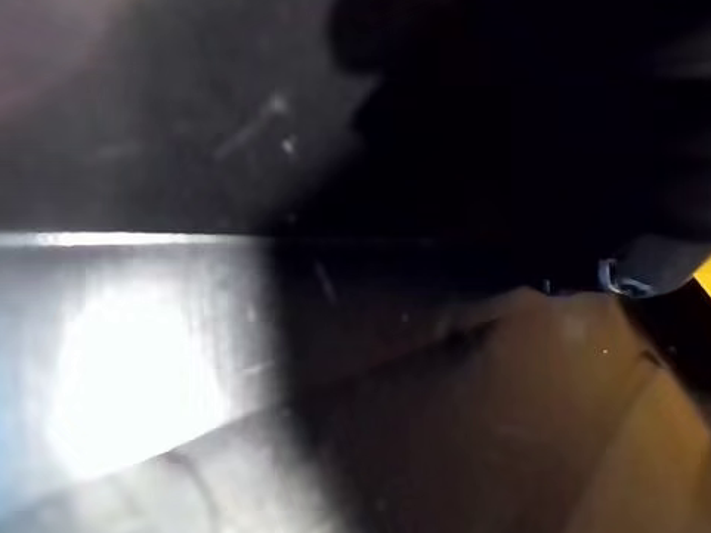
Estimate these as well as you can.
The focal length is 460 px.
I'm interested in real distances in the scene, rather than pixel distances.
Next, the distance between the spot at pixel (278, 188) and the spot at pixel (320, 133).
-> 10mm.
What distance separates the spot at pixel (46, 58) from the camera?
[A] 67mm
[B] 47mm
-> B
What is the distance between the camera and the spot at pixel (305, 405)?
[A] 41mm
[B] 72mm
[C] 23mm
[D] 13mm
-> B
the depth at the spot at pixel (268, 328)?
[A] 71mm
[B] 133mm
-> A
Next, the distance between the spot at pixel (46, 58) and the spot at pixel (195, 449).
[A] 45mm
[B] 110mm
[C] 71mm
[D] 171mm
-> A
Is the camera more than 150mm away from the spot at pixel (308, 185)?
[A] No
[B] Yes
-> A
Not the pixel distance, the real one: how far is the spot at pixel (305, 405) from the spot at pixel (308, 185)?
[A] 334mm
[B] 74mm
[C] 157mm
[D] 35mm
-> D
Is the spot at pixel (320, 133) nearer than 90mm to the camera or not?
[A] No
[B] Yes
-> B
